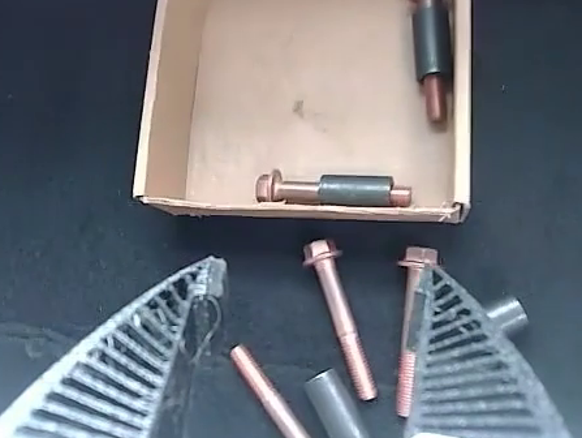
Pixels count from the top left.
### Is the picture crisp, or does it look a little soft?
A little soft

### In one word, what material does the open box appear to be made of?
Cardboard

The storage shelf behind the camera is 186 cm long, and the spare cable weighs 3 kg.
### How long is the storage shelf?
186 cm

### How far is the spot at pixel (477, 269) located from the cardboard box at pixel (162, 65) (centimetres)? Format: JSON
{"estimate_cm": 18.2}

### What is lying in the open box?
Two copper-coloured bolts with dark sleeves on them are in the box.

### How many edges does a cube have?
12 edges

